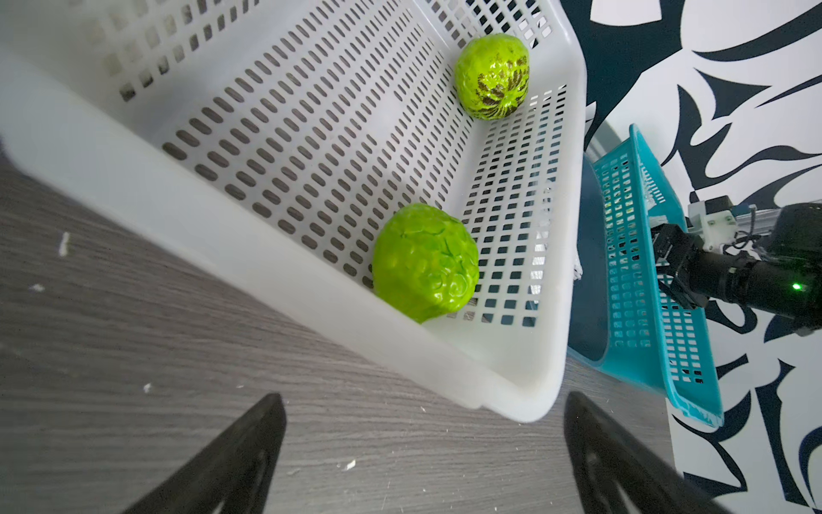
From the viewpoint of this photo, the bare green custard apple at (426,255) is 164 mm away.
To line up with the white basket at (306,118), the gripper must shift left.
Centering the claw on the bare green custard apple at (426,255) means moving it 5 mm to the right and 10 mm up.
Depth-wise, along the approach, the white basket at (306,118) lies in front of the fingers by 156 mm.
